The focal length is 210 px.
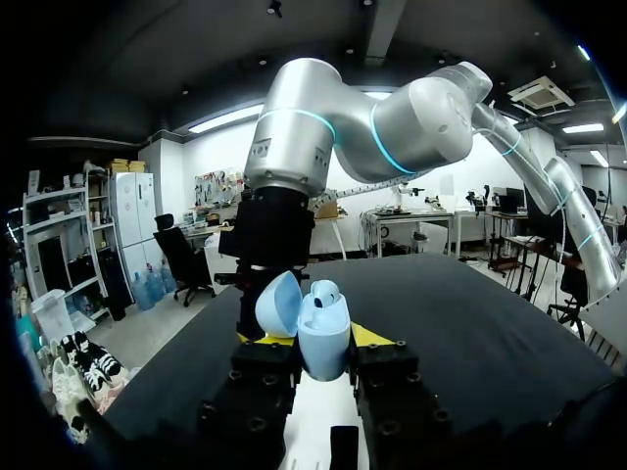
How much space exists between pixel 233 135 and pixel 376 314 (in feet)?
12.02

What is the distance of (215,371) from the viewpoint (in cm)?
21.6

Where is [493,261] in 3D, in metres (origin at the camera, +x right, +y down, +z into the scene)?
(2.223, 0.206, 2.120)

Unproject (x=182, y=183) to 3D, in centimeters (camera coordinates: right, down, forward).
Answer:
(-272.4, -118.6, 305.6)

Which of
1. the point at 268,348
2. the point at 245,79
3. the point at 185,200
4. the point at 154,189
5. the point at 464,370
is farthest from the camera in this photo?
the point at 185,200

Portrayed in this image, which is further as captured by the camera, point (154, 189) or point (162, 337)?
point (154, 189)

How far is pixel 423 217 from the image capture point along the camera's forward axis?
6.971ft

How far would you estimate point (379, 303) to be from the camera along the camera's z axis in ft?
1.27

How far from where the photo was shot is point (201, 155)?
297.9 cm

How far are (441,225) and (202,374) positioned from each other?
2751mm

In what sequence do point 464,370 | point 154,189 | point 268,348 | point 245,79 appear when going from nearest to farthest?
point 268,348, point 464,370, point 245,79, point 154,189

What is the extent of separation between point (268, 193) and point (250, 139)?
3.42 m

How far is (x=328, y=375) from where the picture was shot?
9.1 cm

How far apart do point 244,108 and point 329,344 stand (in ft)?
10.45

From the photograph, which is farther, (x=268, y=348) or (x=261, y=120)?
(x=261, y=120)

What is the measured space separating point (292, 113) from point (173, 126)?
3993mm

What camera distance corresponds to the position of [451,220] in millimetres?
2187

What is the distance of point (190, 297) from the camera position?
7.267ft

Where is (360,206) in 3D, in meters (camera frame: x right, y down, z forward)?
(0.476, -0.599, 2.994)

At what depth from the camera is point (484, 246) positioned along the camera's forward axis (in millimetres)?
3001

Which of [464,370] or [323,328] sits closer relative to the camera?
[323,328]

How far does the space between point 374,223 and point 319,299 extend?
2241 millimetres

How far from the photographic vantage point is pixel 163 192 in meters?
2.56
